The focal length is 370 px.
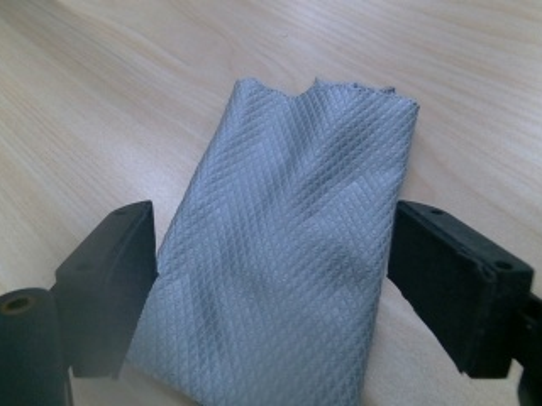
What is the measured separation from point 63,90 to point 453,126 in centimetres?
18.1

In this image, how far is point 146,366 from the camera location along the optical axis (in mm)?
105

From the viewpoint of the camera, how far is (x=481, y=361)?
72mm

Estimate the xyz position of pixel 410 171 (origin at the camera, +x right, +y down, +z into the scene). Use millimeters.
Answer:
(56, -13, 155)

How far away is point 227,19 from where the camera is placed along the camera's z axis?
20.0 cm

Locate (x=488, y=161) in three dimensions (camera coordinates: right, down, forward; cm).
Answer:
(9.0, -1.7, 16.0)

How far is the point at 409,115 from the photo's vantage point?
0.150 m

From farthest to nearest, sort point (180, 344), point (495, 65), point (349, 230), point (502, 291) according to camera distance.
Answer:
point (495, 65)
point (349, 230)
point (180, 344)
point (502, 291)

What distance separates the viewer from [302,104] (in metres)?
0.156

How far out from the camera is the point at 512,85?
0.601ft

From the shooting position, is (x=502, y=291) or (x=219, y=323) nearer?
(x=502, y=291)

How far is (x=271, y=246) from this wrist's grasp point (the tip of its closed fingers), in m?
0.014

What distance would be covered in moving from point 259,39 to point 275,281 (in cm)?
13.4

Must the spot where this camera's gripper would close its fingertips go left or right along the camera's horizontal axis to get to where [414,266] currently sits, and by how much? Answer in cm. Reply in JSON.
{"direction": "right", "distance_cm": 3.4}

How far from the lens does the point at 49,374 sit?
45 millimetres

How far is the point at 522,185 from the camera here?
15.5 cm

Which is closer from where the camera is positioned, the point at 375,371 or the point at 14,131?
the point at 375,371

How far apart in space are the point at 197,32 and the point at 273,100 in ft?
0.230

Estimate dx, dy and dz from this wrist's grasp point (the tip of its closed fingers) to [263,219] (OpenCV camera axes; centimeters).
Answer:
(-0.2, -0.1, 1.6)

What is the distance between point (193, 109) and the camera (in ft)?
0.548

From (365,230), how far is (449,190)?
0.047 meters

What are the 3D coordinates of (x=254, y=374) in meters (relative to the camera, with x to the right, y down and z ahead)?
(-0.005, 0.048, 0.102)

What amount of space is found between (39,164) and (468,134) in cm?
18.5

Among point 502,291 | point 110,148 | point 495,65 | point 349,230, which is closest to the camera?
point 502,291

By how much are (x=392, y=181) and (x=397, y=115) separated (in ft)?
0.093

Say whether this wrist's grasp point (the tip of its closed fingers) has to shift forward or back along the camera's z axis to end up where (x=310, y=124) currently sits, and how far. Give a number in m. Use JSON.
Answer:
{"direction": "forward", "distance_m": 0.034}
